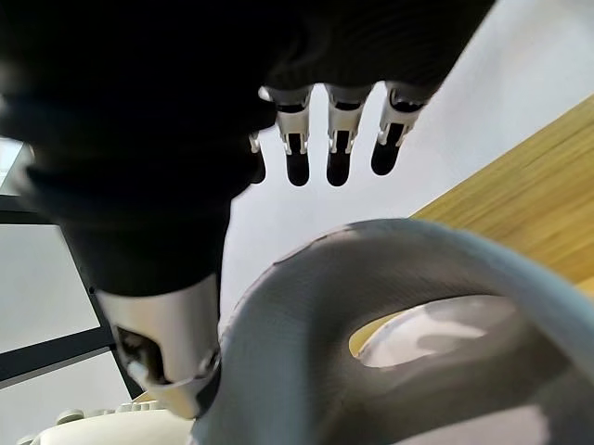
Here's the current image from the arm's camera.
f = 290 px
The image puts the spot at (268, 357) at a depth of 0.097 m.
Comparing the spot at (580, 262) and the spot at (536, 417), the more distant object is the spot at (580, 262).
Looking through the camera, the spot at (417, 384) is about 0.124 m away.
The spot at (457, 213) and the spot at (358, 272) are 0.097 m apart.
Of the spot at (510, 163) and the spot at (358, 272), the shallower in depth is the spot at (358, 272).
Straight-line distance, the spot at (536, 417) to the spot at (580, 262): 0.085 m.
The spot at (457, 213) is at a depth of 0.165 m.
